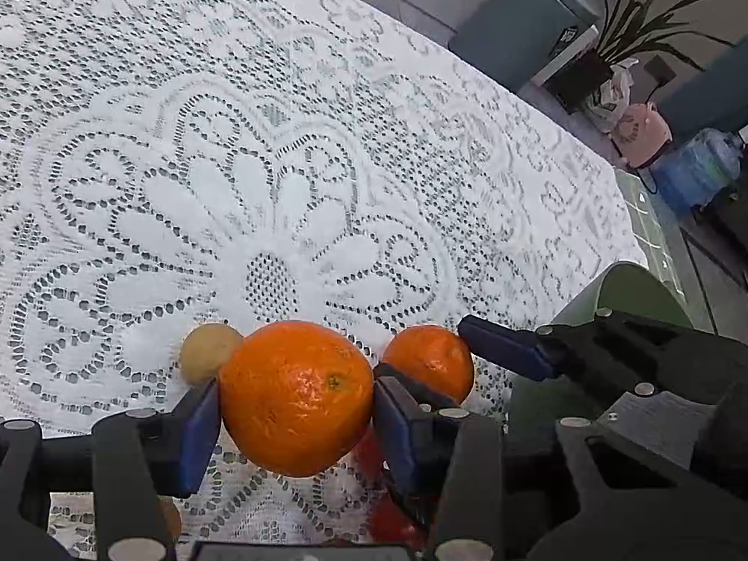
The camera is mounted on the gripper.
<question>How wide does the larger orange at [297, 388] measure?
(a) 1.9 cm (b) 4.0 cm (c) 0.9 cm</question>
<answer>b</answer>
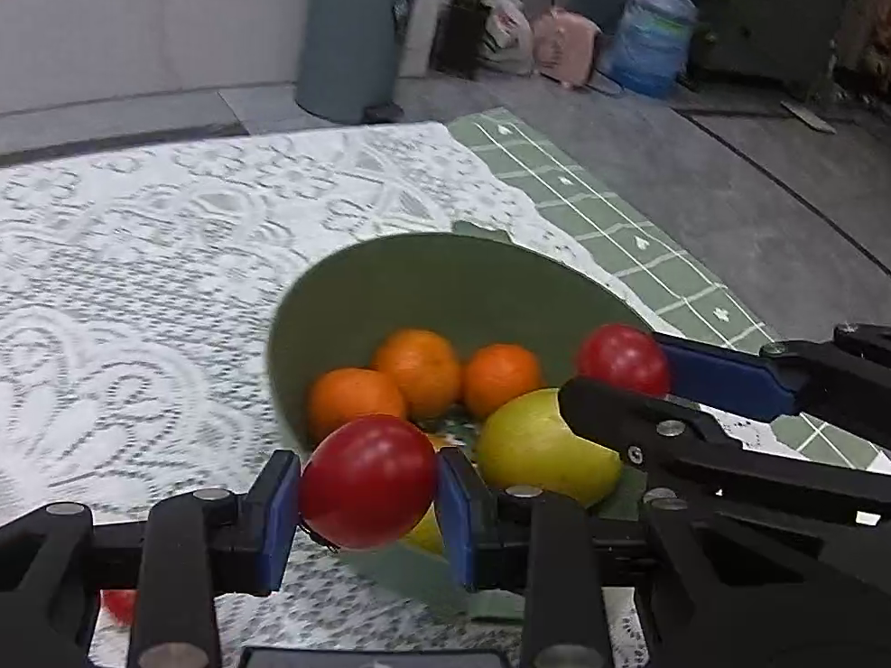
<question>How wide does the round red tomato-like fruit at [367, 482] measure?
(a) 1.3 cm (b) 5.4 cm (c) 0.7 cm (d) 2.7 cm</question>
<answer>d</answer>
